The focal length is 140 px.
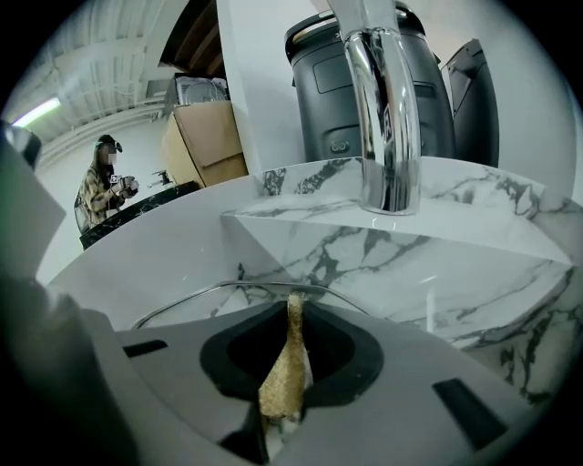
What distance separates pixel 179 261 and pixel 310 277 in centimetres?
15.9

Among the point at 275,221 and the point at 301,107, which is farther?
the point at 301,107

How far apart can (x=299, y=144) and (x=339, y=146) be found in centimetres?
39.5

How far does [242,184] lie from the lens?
0.204 m

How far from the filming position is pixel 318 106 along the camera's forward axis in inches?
14.16

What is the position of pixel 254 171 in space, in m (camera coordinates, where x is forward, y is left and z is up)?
(0.552, 0.167, 0.272)

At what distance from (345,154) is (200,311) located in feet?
1.748

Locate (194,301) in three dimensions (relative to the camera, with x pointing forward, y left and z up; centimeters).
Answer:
(16.1, 14.1, -9.6)

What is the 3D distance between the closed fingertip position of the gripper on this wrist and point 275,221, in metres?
0.067

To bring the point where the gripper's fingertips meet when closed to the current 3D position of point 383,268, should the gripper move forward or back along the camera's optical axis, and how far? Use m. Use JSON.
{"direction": "back", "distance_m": 0.024}

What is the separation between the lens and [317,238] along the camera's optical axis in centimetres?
10.4

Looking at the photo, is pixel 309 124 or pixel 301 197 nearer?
pixel 301 197

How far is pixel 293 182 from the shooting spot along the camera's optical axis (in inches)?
7.19

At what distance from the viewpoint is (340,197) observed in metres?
0.143

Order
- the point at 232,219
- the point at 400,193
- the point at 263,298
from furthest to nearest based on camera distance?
the point at 263,298, the point at 232,219, the point at 400,193

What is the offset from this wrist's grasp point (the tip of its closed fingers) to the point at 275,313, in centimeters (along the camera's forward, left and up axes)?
(-2.1, 0.5, 0.0)

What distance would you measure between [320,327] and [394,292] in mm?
61

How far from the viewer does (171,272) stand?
134 millimetres

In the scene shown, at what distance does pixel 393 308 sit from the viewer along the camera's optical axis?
92 millimetres

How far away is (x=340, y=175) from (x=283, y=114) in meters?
0.687

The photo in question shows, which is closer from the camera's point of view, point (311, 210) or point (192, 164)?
point (311, 210)

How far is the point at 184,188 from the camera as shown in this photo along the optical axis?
45.6 centimetres

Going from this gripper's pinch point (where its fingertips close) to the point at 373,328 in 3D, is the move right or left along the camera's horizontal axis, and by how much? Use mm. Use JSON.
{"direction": "right", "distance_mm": 50}

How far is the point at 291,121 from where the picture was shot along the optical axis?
0.615 meters

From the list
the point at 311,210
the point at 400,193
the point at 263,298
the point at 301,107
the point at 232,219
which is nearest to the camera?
the point at 400,193

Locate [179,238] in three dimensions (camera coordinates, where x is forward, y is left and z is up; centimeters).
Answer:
(14.0, 13.8, -0.4)
